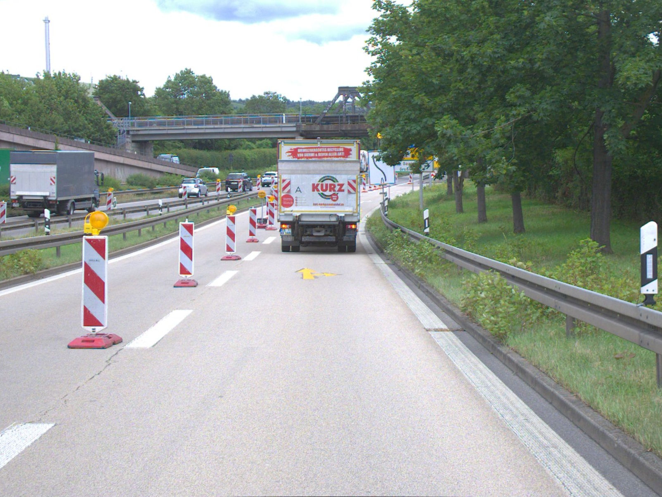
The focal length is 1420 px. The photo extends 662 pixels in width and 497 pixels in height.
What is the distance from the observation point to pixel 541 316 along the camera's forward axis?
17717 millimetres

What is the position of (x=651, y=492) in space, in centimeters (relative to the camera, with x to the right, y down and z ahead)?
(182, 138, 808)

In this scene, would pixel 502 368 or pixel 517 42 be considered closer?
pixel 502 368

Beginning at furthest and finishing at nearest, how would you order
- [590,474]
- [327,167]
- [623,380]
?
[327,167] > [623,380] > [590,474]

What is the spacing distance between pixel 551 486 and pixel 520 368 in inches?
227

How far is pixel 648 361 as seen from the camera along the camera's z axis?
39.4ft

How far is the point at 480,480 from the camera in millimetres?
8376

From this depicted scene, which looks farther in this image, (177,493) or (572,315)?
(572,315)

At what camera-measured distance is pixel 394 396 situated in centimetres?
1226

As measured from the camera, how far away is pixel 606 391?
11.1 m

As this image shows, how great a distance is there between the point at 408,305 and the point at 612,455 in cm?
1401

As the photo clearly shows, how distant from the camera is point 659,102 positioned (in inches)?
1180

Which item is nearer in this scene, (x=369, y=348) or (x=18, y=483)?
(x=18, y=483)

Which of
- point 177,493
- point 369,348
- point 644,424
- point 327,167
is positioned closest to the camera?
point 177,493

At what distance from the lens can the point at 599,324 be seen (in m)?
12.9

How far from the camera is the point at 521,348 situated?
1475 cm

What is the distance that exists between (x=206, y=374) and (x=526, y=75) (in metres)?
17.0

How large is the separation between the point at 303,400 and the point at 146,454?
9.47 feet

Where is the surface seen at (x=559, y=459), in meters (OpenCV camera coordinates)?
(1.47, 1.35, 9.13)

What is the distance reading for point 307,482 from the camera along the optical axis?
27.5 ft

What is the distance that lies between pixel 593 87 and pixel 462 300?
9.16 meters

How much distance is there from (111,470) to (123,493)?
70 centimetres

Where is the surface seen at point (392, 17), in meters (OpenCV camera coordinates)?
(1.90, -7.09, 43.86)
